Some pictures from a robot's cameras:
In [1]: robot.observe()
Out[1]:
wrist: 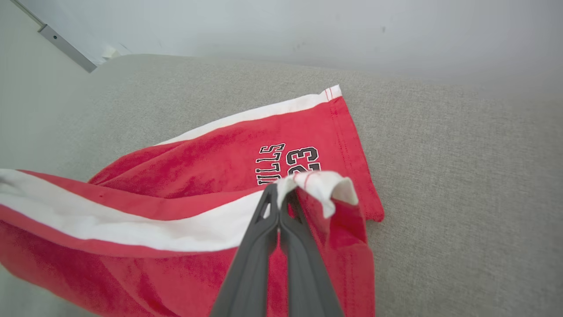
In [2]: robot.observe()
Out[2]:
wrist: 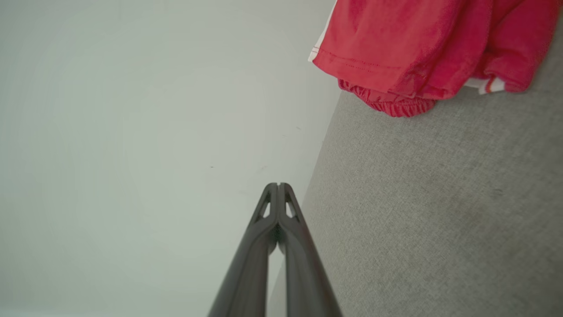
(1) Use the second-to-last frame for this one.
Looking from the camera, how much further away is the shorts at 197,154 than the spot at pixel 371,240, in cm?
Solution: It's 6.5 cm farther away.
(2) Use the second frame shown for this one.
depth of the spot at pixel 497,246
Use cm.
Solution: Approximately 11.8 cm.
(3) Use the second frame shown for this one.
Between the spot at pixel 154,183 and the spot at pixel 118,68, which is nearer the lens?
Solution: That would be the spot at pixel 118,68.
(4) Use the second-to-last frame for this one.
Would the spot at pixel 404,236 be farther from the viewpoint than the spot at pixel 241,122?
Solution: no
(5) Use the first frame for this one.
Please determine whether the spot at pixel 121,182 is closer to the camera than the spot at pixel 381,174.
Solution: no
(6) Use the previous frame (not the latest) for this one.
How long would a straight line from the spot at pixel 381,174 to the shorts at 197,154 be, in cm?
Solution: Best guess: 17.6 cm.
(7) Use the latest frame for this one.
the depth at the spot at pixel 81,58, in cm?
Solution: 36.8 cm from the camera.
